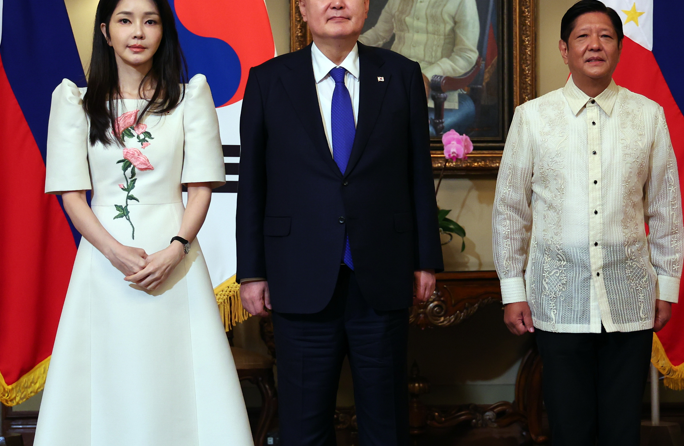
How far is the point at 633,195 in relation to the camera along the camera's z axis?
2479 millimetres

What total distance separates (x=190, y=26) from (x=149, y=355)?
156 centimetres

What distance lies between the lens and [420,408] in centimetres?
419

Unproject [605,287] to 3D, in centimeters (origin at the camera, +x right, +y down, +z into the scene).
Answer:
(67, 17, 243)

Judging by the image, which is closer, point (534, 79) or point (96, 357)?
point (96, 357)

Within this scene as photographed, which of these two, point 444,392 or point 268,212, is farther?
point 444,392

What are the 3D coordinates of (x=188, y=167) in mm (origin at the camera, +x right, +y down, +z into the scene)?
(-387, -140, 2492)

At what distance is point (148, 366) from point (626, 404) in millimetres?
1211

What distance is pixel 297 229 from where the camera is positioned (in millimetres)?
2413

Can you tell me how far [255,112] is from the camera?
8.11 feet

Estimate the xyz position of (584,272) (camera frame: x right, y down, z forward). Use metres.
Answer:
(0.62, 0.13, 2.44)

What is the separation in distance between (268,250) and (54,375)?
59cm

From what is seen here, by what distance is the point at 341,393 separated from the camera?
4.63 metres

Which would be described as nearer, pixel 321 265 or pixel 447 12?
pixel 321 265

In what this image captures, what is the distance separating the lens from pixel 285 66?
249cm

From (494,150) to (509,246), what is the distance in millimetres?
1930

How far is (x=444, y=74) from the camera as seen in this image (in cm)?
445

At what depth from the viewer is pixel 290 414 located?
8.05ft

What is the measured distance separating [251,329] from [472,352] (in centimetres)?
103

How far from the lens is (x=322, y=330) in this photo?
243 centimetres

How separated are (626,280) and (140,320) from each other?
1.22 metres
